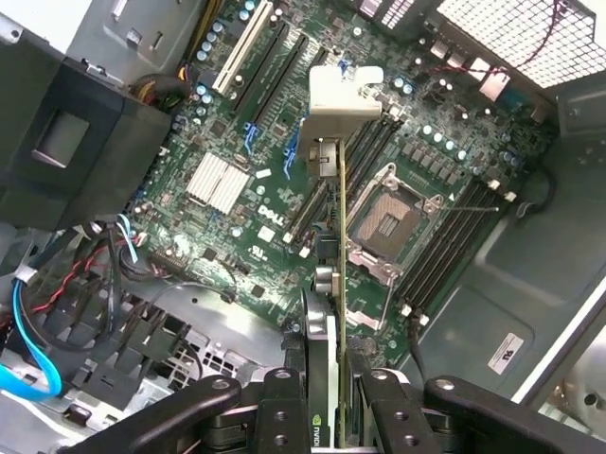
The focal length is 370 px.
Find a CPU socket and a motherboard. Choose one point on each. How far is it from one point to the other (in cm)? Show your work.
CPU socket: pixel (392, 219), depth: about 36.0 cm
Motherboard: pixel (228, 208), depth: about 34.2 cm
Gap in the image plane: about 15.5 cm
Depth gap = 36.0 - 34.2 = 1.8 cm
Straight-line distance = sqrt(gap in the image plane^2 + depth gap^2) = sqrt(15.5^2 + 1.8^2) = 15.6 cm
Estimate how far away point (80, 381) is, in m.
0.282
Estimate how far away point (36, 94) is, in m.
0.189
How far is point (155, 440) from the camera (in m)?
0.078
